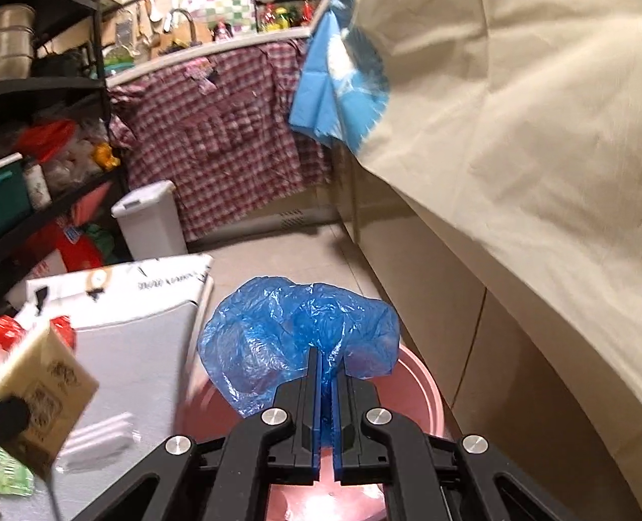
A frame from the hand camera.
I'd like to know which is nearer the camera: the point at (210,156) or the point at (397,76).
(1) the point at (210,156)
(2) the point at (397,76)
(2) the point at (397,76)
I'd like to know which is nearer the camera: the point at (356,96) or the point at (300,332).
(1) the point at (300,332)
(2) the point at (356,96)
(1) the point at (300,332)
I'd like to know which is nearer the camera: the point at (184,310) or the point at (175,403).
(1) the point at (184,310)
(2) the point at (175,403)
(2) the point at (175,403)
